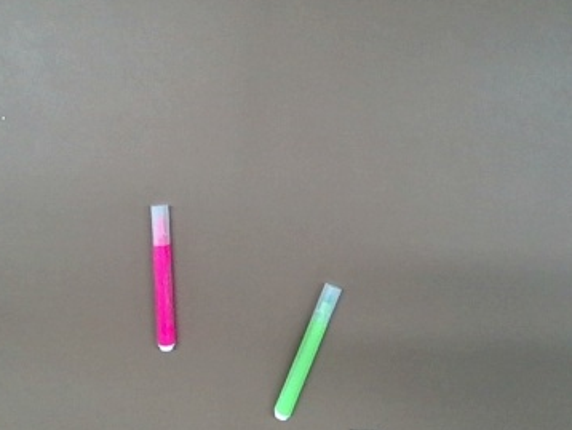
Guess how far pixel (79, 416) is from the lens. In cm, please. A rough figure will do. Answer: 56 centimetres
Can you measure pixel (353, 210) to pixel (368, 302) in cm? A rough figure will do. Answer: 8 centimetres
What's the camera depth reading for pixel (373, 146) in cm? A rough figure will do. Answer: 55 centimetres
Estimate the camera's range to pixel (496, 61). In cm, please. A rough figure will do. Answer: 55 centimetres
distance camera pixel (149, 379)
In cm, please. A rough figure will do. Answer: 56 centimetres
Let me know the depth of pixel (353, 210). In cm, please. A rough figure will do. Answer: 55 centimetres
